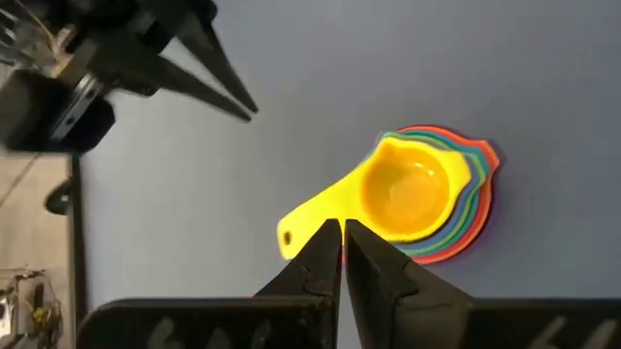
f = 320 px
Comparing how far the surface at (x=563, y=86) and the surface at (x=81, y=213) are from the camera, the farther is the surface at (x=81, y=213).
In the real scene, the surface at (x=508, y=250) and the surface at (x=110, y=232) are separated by 52.3 cm, point to point.
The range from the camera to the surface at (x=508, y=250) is 19.7 cm.
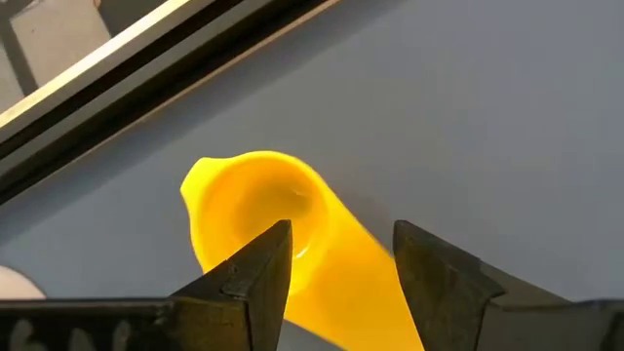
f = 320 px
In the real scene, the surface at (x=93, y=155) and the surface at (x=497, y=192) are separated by 18.2 cm, point to point.
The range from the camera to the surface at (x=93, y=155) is 15.2 cm.
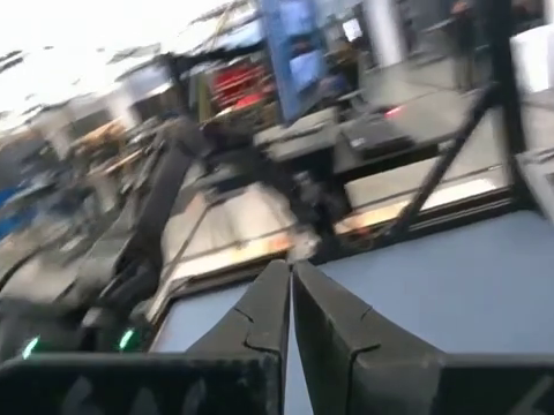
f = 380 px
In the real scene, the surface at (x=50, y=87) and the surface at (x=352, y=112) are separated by 369.2 cm, point to point.
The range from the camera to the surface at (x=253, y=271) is 80.2 cm.
